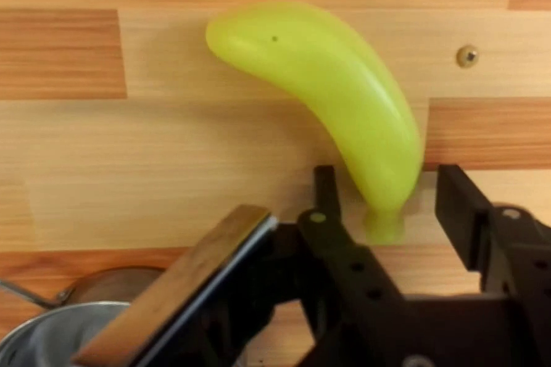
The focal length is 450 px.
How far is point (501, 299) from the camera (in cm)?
9.6
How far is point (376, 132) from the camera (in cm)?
15.0
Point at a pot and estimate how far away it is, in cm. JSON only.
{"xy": [64, 330], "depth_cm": 15.7}
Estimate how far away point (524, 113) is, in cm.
17.2
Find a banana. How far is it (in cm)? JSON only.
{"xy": [347, 82], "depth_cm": 14.4}
